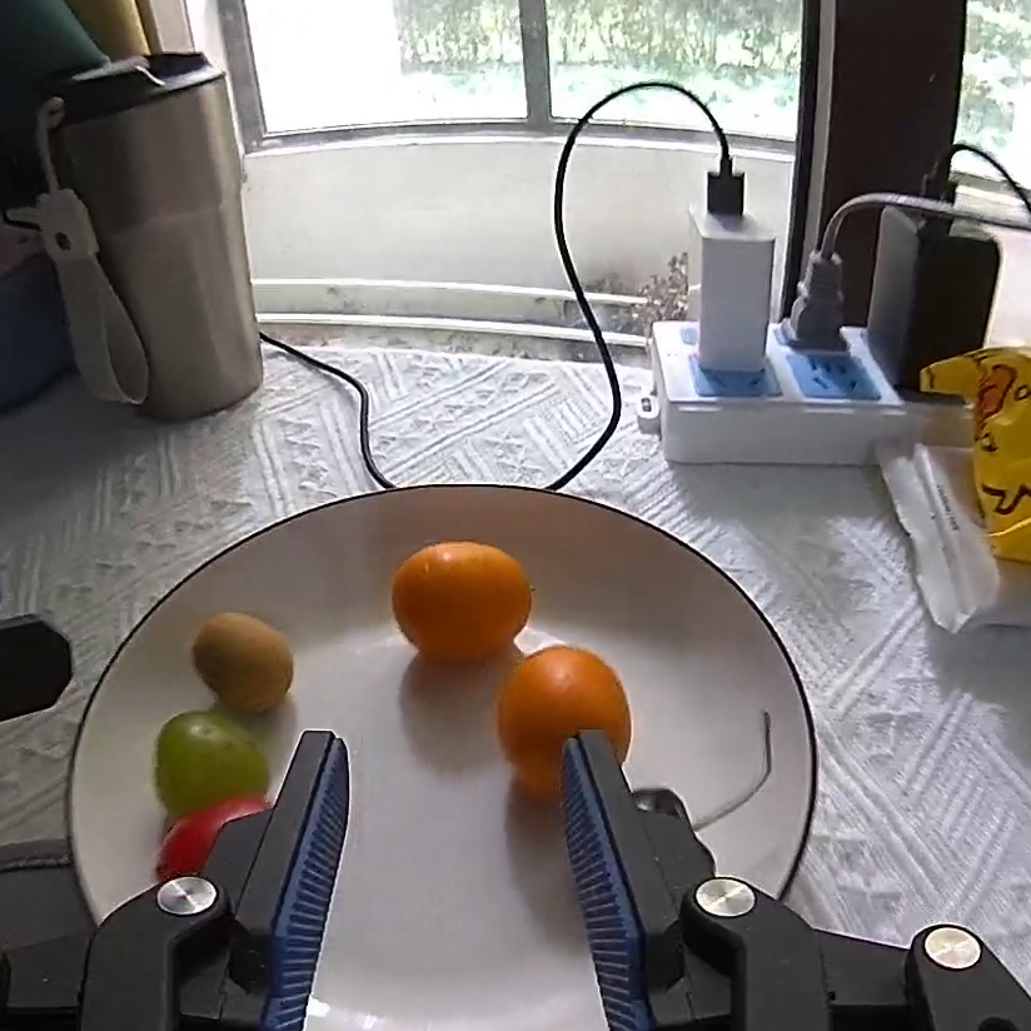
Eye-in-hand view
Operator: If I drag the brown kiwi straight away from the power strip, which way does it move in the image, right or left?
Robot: left
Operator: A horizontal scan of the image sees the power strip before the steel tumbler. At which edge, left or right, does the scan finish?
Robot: left
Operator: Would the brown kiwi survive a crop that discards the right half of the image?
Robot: yes
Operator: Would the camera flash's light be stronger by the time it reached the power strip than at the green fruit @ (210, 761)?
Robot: no
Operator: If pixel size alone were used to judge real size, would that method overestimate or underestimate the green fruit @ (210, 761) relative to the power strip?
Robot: overestimate
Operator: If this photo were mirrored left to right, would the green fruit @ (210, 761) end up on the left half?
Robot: no
